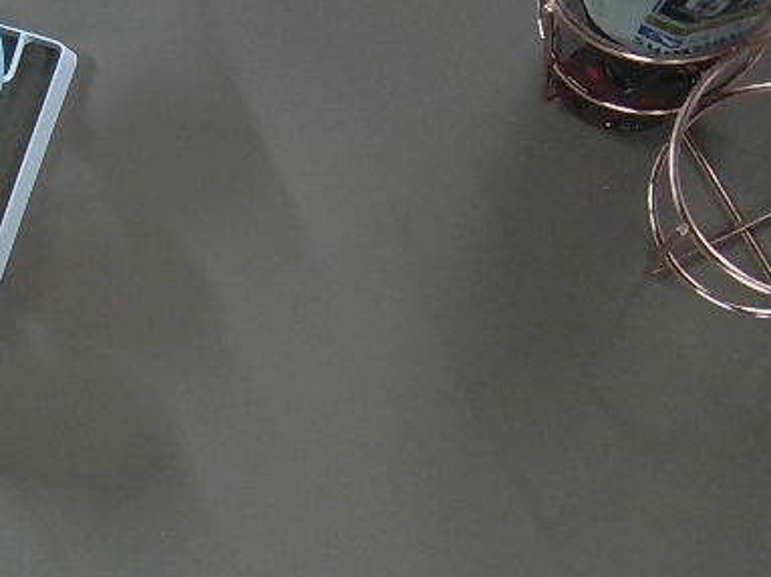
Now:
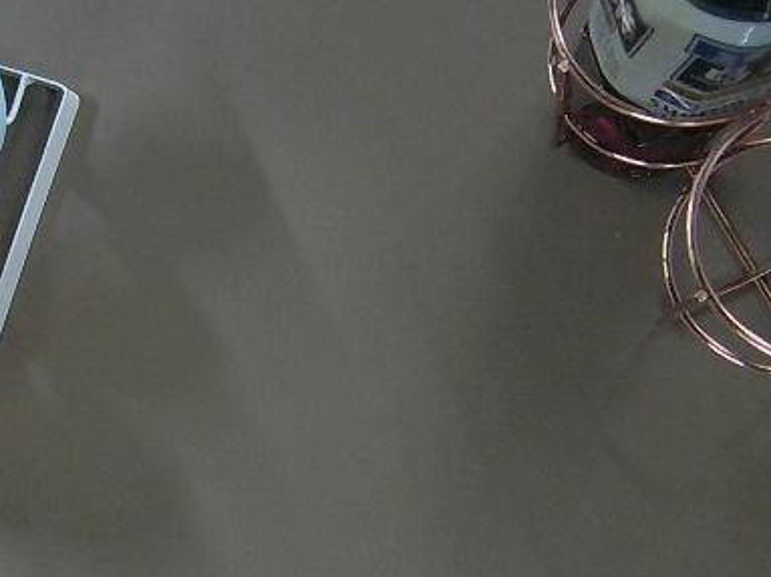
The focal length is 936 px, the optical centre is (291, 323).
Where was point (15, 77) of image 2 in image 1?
[13, 36]
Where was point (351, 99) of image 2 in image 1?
[344, 56]
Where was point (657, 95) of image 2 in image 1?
[641, 32]
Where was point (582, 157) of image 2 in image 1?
[571, 111]
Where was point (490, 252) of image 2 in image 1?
[480, 205]
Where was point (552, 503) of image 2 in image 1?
[540, 451]
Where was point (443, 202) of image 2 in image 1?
[435, 156]
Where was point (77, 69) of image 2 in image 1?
[75, 28]
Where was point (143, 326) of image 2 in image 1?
[139, 281]
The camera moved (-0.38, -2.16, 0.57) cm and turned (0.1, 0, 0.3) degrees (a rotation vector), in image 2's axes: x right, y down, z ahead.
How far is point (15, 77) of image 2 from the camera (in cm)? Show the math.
Same point in image 1: (13, 36)
Lens distortion: small
Corrected for the turn = (13, 36) rotated by (-0.1, 0, -0.3) degrees = (12, 39)
Shift in y = 39 − 77 = -38 px
Pixels from centre = 39 − 323 = -284 px
Depth = (focal length × move down − pixels from centre × move ahead) ÷ shift = (936 × (-2.16) − (-284) × 0.57) ÷ (-38) = (-2021.76 − (-161.88)) ÷ (-38) = -1859.88 ÷ (-38) = 48.9 cm
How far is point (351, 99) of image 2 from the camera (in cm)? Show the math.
Same point in image 1: (344, 56)
Lens distortion: small
Corrected for the turn = (344, 56) rotated by (-0.1, 0, -0.3) degrees = (343, 57)
Shift in y = 57 − 99 = -42 px
Pixels from centre = 57 − 323 = -266 px
Depth = (focal length × move down − pixels from centre × move ahead) ÷ shift = (936 × (-2.16) − (-266) × 0.57) ÷ (-42) = (-2021.76 − (-151.62)) ÷ (-42) = -1870.14 ÷ (-42) = 44.5 cm
